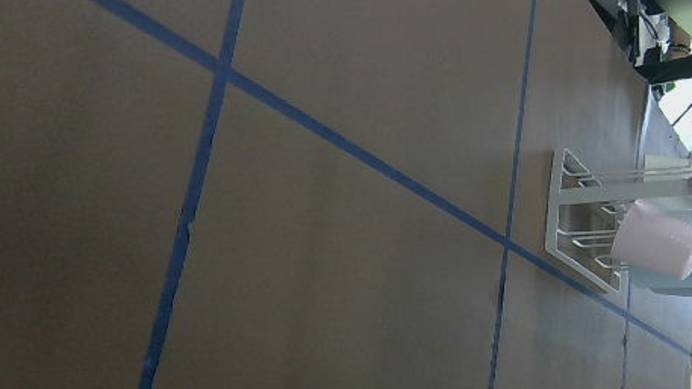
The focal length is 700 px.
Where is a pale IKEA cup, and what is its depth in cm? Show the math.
Pixel: (657, 242)
Opposite edges: (647, 268), (670, 215)
Apparent span = √((670 − 647)² + (268 − 215)²) = 58 px
Physical span ≈ 6.4 cm
Depth = focal length × physical span / apparent span = 700 × 6.4 / 58 = 77.2 cm
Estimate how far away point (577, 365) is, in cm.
90.4
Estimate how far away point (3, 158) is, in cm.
33.2
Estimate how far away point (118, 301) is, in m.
0.379
